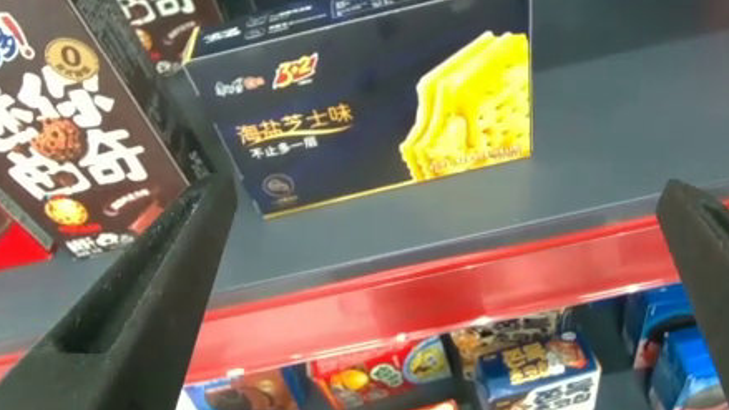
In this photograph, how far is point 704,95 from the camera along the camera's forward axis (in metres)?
0.31

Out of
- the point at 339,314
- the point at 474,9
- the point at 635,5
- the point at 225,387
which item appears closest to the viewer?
the point at 474,9

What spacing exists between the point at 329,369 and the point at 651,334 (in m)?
0.35

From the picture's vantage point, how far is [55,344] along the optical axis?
0.08 m

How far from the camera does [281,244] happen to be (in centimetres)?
31.0

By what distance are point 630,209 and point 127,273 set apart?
253 mm

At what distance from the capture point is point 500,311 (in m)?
0.29

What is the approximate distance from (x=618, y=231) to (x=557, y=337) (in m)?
0.27

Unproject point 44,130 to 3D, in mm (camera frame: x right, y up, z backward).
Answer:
(-155, 36, -275)

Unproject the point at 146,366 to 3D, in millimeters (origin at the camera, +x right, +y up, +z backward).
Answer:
(-34, -25, -87)

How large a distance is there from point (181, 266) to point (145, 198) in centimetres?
22.6

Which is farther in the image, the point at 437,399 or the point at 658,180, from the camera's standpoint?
the point at 437,399

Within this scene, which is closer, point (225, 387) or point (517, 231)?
point (517, 231)

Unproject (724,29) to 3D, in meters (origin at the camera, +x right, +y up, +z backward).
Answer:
(0.244, 0.119, -0.352)

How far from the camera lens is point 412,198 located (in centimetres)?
31.0

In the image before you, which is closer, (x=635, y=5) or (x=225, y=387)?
(x=635, y=5)

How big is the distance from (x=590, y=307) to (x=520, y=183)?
416mm

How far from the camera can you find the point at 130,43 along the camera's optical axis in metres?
0.28

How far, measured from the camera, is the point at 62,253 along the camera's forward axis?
347 mm

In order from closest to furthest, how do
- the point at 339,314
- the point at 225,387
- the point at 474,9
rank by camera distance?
the point at 474,9, the point at 339,314, the point at 225,387

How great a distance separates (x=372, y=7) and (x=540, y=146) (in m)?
0.13

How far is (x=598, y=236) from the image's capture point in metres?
0.27

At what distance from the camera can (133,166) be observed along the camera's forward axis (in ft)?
0.97
